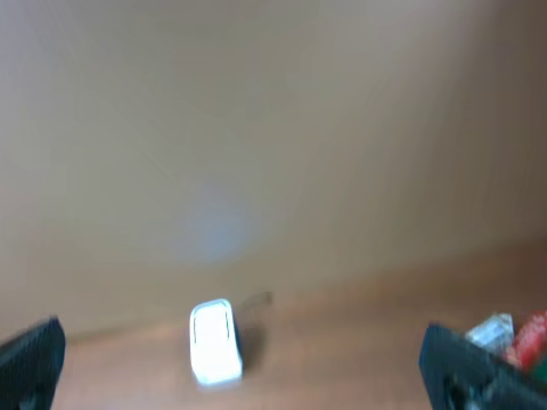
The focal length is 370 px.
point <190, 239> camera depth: 0.77m
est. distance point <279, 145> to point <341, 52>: 0.18m
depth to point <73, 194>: 0.70m
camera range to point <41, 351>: 0.08m
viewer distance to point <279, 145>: 0.68m
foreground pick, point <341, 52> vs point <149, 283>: point <341, 52>
